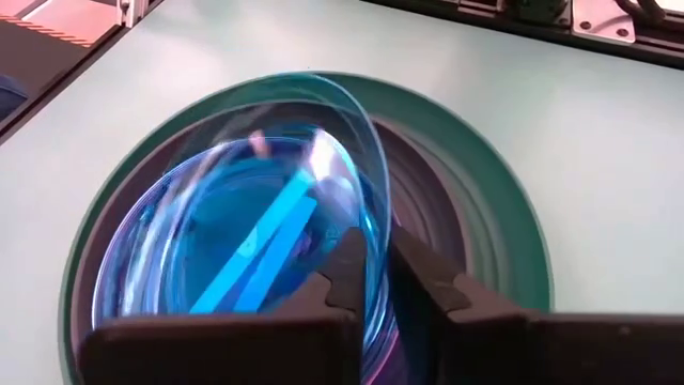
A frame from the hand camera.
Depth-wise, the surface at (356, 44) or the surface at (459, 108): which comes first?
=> surface at (459, 108)
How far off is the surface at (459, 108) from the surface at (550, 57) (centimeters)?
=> 11.4
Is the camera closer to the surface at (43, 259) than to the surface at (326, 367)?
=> No
